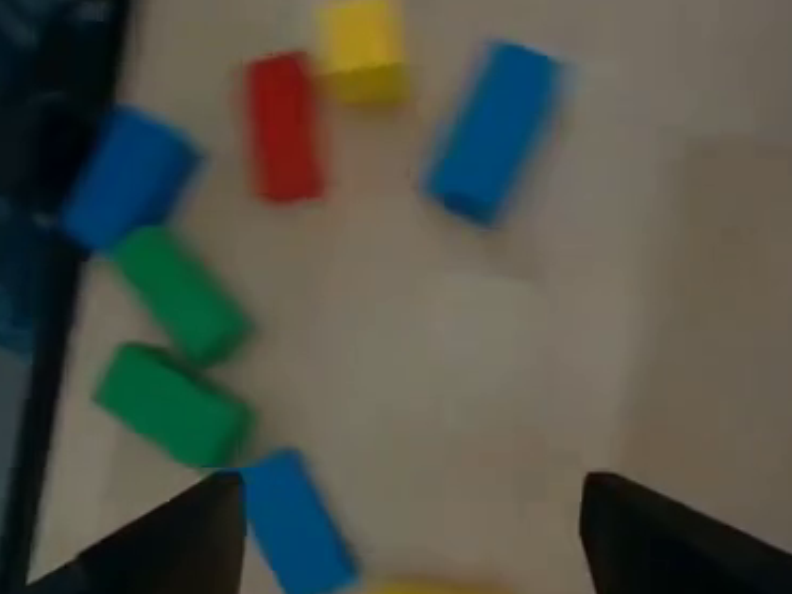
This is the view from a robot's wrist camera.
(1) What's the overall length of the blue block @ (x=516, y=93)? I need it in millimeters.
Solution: 65 millimeters
